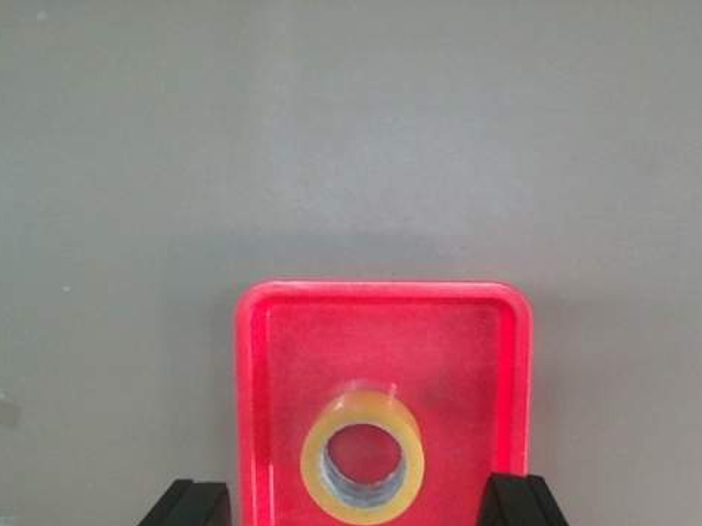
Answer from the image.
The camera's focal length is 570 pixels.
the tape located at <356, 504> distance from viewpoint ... 51.7cm
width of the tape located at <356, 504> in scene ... 10.6cm
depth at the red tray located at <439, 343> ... 54.0cm
